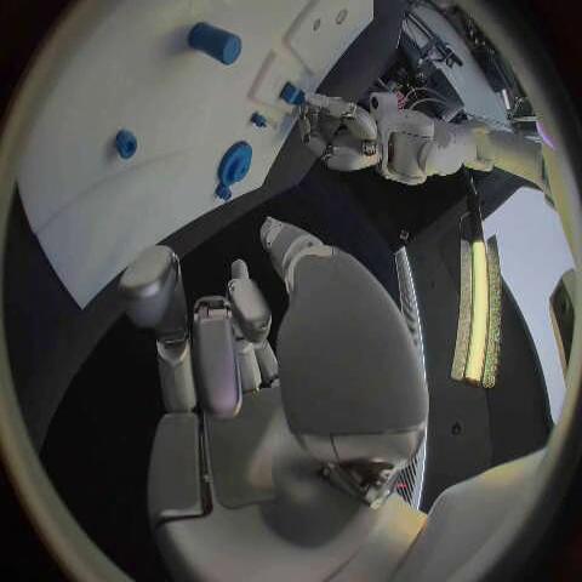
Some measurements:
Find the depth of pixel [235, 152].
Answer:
18.3 cm
